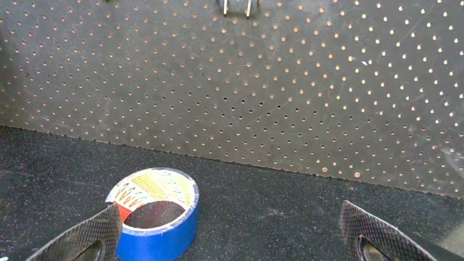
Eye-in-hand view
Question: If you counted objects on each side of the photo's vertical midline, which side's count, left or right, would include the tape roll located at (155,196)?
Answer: Left

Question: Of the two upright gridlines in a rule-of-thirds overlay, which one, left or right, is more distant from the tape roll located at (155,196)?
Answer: Right

